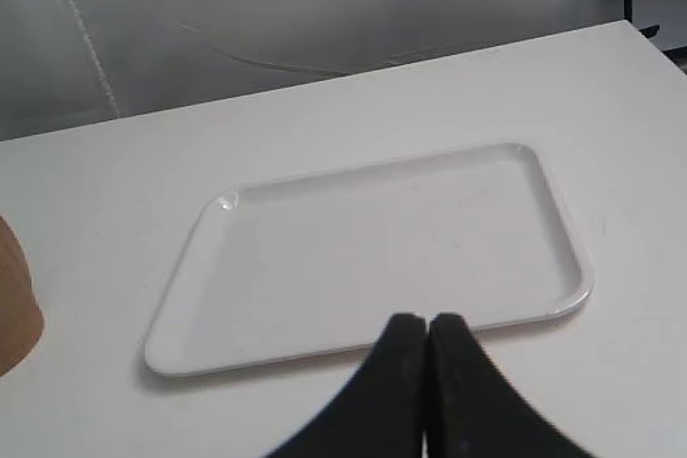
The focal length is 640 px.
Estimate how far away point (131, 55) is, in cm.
78.4
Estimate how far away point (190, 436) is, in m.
0.338
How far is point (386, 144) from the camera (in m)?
0.572
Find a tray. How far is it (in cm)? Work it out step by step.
Position in the image: (381, 253)
Edges: (165, 288), (569, 224)
Span in the image = sqrt((569 - 165)^2 + (288 - 224)^2) = 409 px
Real span ≈ 27.3 cm
Distance from the camera = focal length * real span / span in the image = 640 * 27.3 / 409 = 42.7 cm
